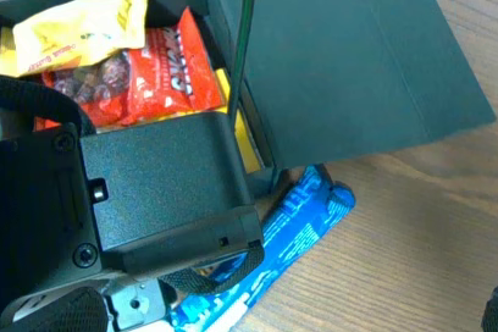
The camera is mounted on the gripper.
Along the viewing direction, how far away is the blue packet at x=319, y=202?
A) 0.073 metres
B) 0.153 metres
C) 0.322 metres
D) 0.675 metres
C)
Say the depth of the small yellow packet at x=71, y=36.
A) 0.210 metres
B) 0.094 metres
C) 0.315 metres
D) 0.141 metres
C)
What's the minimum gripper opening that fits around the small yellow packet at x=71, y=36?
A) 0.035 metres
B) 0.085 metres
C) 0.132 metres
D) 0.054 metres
D)
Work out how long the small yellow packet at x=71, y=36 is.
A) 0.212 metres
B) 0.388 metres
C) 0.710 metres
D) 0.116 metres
D)
